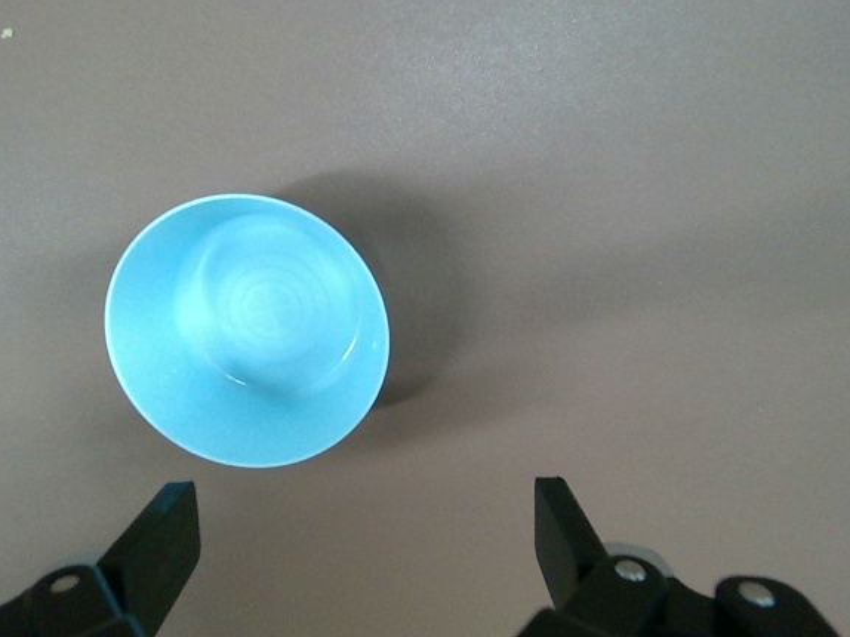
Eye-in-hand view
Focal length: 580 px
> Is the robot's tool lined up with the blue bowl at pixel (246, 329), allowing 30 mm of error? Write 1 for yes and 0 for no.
0
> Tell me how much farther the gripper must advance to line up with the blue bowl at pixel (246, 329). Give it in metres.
0.129
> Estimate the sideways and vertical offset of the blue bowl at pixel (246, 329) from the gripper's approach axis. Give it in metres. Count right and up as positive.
(-0.068, 0.022)
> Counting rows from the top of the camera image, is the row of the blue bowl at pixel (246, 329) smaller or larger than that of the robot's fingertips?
smaller
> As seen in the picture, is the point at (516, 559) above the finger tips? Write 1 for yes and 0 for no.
0
